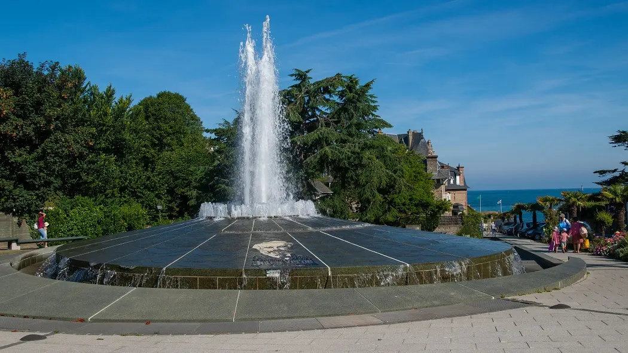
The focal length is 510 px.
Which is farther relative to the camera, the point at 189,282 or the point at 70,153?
the point at 70,153

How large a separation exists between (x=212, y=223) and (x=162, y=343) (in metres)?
8.34

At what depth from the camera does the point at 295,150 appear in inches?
1410

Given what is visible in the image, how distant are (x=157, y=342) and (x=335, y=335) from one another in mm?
2144

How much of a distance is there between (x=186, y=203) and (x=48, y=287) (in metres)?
37.2

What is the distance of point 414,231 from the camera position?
570 inches

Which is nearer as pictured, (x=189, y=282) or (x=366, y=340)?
(x=366, y=340)

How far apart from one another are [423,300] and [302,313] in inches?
74.3

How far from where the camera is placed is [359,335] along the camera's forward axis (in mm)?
6180

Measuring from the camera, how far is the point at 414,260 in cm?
916

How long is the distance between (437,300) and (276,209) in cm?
875

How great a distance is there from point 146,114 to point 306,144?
32090 mm

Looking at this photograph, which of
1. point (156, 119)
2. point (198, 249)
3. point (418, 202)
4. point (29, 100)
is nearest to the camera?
point (198, 249)

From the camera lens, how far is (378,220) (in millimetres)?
36906

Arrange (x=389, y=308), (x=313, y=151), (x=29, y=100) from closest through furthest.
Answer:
(x=389, y=308) < (x=29, y=100) < (x=313, y=151)

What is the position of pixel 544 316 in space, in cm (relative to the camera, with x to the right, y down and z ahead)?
(309, 188, 681)

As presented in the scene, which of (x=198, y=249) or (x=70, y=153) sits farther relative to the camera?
(x=70, y=153)

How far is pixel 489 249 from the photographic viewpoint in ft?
36.0

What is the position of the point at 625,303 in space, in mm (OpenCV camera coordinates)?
(4731, 1932, 7699)

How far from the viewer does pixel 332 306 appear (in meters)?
7.33

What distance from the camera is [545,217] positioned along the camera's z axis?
3070 centimetres

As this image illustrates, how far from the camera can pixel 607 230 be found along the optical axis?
2733 cm

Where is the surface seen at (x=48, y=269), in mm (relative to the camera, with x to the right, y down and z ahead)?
(-5855, 2042, 11180)
